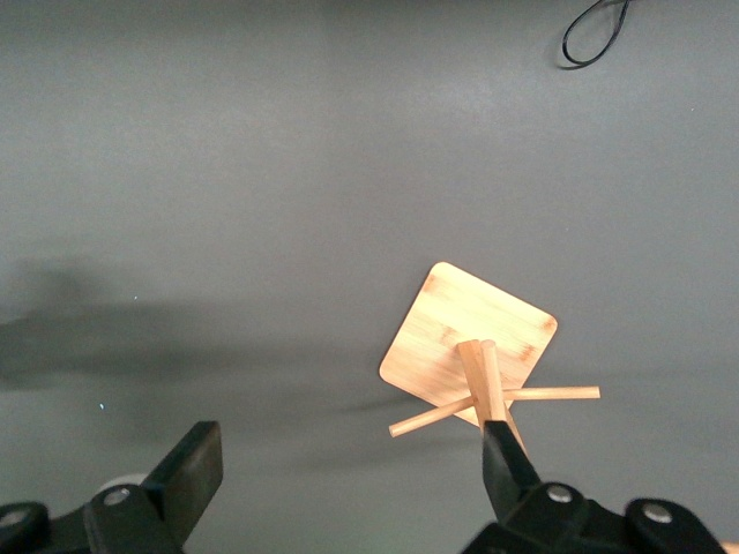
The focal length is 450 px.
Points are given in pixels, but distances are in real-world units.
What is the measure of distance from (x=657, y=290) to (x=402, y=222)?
0.304 m

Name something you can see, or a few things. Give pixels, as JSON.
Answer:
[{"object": "wooden rack", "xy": [473, 345]}]

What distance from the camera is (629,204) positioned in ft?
1.629

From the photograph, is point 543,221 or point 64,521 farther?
point 543,221

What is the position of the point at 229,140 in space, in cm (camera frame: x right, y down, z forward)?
(-16.6, -16.1, 51.7)

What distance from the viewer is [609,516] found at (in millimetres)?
104

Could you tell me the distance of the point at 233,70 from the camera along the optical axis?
50.3cm

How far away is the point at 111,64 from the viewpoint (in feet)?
1.677

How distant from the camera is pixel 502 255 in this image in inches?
20.34

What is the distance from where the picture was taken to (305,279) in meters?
0.539

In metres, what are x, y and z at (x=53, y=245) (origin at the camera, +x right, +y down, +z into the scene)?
(-0.400, -0.042, 0.555)

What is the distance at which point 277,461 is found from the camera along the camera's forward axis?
584mm

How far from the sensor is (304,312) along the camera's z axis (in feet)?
1.791

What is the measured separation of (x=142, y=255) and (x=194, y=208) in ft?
0.300

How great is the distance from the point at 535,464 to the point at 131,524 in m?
0.562

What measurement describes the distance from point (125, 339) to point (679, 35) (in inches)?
28.70

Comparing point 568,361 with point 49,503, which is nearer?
point 568,361

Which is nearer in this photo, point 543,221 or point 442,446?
point 543,221
